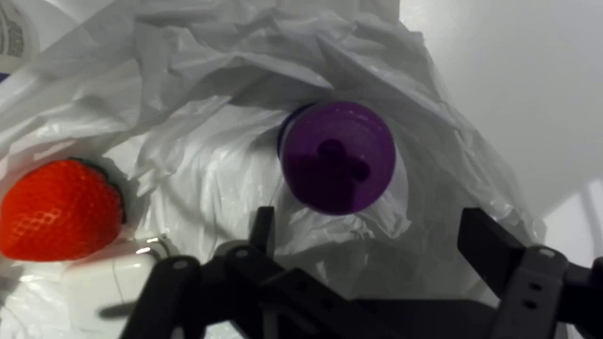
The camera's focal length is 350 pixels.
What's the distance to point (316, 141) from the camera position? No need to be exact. 13 cm
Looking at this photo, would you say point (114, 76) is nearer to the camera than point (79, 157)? Yes
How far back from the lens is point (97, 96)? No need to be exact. 13 cm
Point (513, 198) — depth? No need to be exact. 20 cm
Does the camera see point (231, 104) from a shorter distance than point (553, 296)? No
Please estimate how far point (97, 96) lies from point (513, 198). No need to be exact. 22 cm
